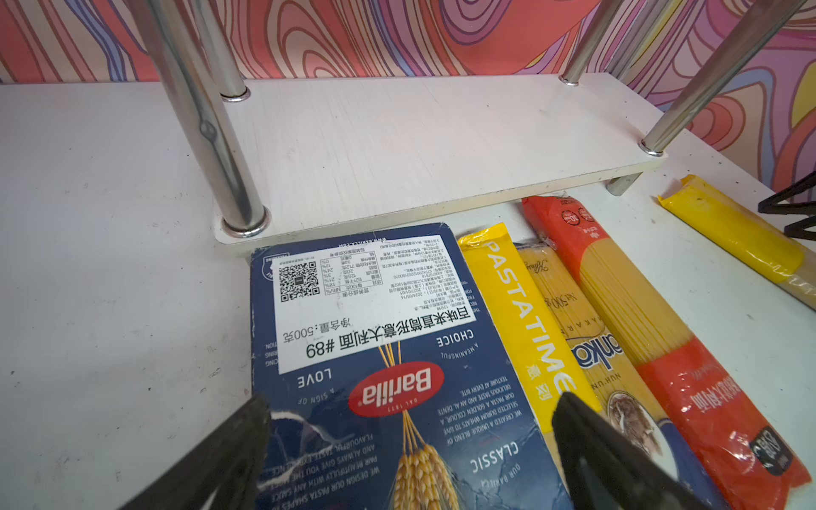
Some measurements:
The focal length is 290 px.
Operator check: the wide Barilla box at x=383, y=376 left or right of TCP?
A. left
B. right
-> A
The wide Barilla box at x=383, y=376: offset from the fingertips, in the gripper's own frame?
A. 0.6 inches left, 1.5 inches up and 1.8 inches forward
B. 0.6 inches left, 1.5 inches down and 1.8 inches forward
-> B
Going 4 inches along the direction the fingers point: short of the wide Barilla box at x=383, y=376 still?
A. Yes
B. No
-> B
